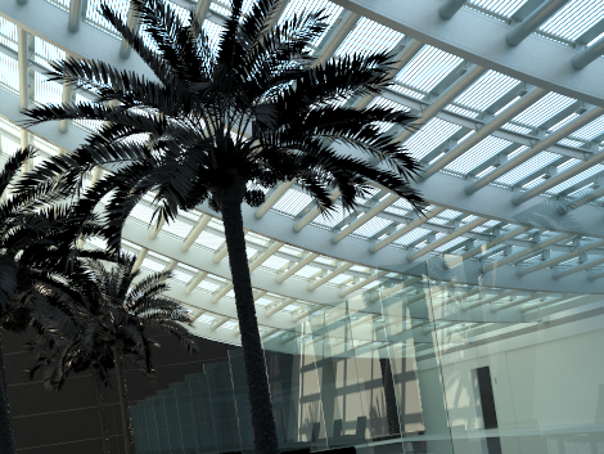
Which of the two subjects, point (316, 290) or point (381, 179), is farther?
point (316, 290)

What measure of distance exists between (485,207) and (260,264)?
423 inches

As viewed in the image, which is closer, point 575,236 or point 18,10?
point 575,236

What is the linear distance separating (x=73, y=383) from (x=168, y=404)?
1413 cm

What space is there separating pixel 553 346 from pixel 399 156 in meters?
6.21

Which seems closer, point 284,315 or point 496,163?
point 496,163

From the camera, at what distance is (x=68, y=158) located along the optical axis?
1392 centimetres

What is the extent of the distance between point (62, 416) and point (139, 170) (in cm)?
3008

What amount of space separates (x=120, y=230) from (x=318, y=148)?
8.20 feet

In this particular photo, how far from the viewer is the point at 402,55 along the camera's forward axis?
16.3 metres

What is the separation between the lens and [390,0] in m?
14.8

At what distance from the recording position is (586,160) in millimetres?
18610

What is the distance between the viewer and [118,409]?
1700 inches

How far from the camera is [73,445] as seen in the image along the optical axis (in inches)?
1672

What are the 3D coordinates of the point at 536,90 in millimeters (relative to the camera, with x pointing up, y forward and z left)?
(1872, 16267, -3295)

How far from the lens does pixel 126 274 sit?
32300 mm

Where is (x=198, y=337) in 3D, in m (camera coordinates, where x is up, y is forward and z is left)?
(-4.40, 44.50, 4.13)

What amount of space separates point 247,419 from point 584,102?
7.46 metres

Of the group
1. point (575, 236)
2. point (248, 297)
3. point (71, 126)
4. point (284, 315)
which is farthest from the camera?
point (284, 315)

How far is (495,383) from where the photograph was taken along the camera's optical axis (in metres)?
9.77

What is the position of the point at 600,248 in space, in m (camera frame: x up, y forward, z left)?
(-0.16, 7.89, -2.08)

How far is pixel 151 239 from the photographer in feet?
105

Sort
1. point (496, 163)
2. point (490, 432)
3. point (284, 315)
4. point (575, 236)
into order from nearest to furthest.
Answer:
point (575, 236), point (490, 432), point (496, 163), point (284, 315)
